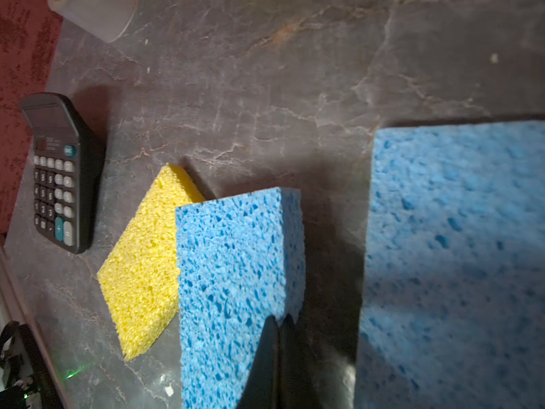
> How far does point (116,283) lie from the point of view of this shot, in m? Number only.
0.187
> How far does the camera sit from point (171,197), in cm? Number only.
16.2
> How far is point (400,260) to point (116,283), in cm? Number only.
20.4
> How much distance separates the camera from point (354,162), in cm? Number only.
11.7
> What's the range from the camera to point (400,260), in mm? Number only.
94
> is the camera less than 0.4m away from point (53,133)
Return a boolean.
True
